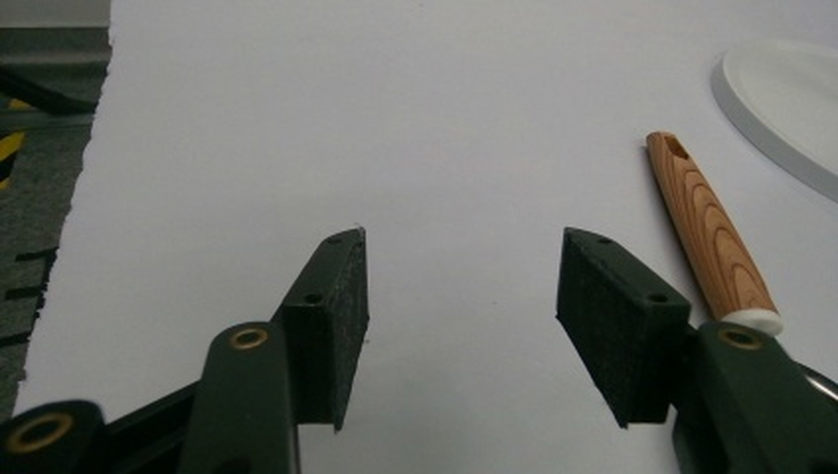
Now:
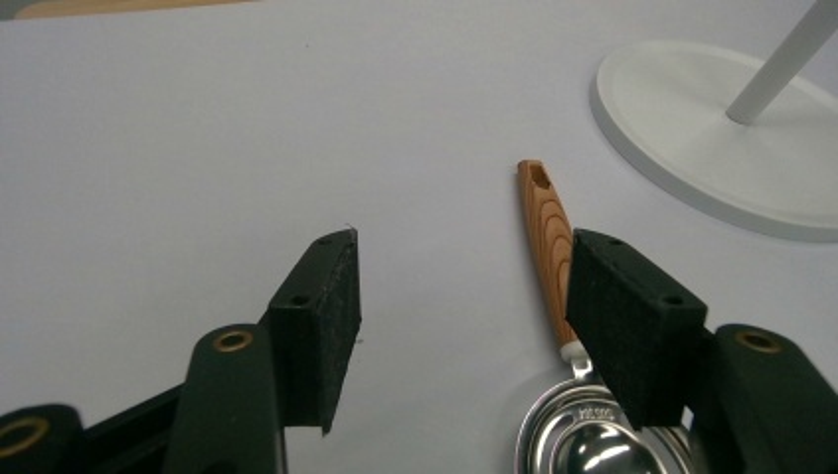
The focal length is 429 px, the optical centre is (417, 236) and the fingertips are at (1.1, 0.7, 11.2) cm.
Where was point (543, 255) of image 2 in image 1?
[692, 221]
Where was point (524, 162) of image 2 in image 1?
[656, 134]
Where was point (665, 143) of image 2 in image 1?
[803, 134]
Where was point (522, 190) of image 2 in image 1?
[656, 160]
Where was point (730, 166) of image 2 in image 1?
out of view
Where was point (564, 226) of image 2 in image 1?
[712, 195]
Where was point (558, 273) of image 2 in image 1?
[713, 241]
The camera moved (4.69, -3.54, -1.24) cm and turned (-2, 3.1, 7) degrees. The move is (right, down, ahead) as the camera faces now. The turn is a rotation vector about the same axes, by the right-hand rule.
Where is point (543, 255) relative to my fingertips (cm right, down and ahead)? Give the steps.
Match in image 1: (692, 221)
Lens distortion: small
Corrected for the turn = (692, 221) rotated by (2, -3.1, -7) degrees = (657, 176)
Parallax in x = 657 − 543 = 114 px
Pixels from centre = 657 − 417 = 240 px
Depth = (focal length × move right − pixels from centre × move ahead) ÷ parallax = (429 × 4.69 − 240 × (-1.24)) ÷ 114 = (2012.01 − (-297.6)) ÷ 114 = 2309.61 ÷ 114 = 20.3 cm
Right of the camera = (x − centre x) × depth ÷ focal length = (543 − 417) × 20.3 ÷ 429 = 6.0 cm
Down from the camera = (y − centre y) × depth ÷ focal length = (255 − 236) × 20.3 ÷ 429 = 0.9 cm
Offset = (right, down, depth) − fingertips = (6.0, 0.9, 20.3) − (1.1, 0.7, 11.2) = (4.9, 0.2, 9.1) cm
If I closed now, would that point be between the fingertips? no
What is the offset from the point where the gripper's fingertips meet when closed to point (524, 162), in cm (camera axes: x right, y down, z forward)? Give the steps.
Match in image 1: (656, 134)
Lens distortion: small
Corrected for the turn = (656, 134) rotated by (2, -3.1, -7) degrees = (614, 94)
Parallax in x = 614 − 524 = 90 px
Pixels from centre = 614 − 417 = 197 px
Depth = (focal length × move right − pixels from centre × move ahead) ÷ parallax = (429 × 4.69 − 197 × (-1.24)) ÷ 90 = (2012.01 − (-244.28)) ÷ 90 = 2256.29 ÷ 90 = 25.1 cm
Right of the camera = (x − centre x) × depth ÷ focal length = (524 − 417) × 25.1 ÷ 429 = 6.3 cm
Down from the camera = (y − centre y) × depth ÷ focal length = (162 − 236) × 25.1 ÷ 429 = -4.3 cm
Offset = (right, down, depth) − fingertips = (6.3, -4.3, 25.1) − (1.1, 0.7, 11.2) = (5.2, -5.0, 13.9) cm
If I closed now, would that point be between the fingertips? no
